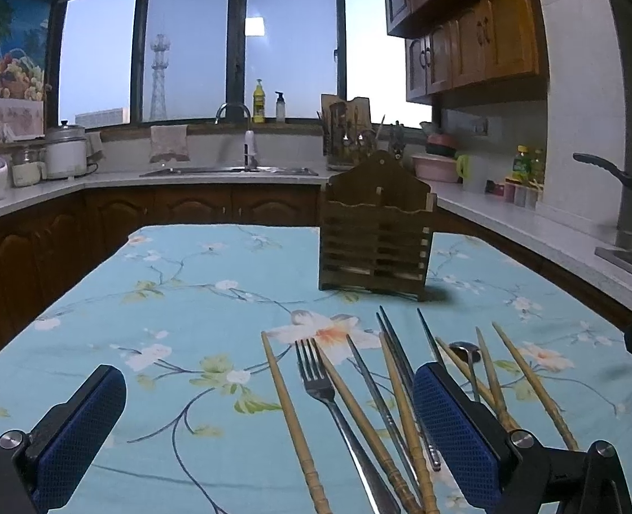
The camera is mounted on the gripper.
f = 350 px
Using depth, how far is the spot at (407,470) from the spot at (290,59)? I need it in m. 2.2
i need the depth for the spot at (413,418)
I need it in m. 0.2
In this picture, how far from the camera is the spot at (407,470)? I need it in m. 0.2
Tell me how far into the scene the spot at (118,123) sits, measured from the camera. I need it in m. 1.9
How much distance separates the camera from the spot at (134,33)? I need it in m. 1.7
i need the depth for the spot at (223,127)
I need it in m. 1.8
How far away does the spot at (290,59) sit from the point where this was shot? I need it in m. 1.9
